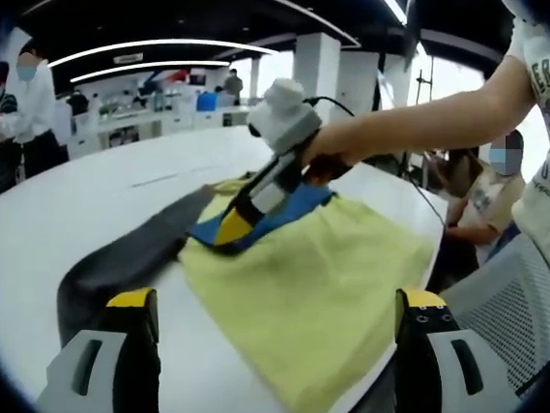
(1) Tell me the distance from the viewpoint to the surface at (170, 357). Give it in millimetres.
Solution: around 134 millimetres
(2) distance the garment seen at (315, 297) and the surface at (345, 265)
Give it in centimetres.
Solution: around 7.1 centimetres
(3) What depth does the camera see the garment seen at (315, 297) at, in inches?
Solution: around 8.4 inches
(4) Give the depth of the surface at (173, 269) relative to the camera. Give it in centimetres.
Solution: around 23.2 centimetres
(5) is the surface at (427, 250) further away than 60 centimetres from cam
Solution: no
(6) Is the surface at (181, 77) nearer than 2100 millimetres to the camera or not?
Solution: no
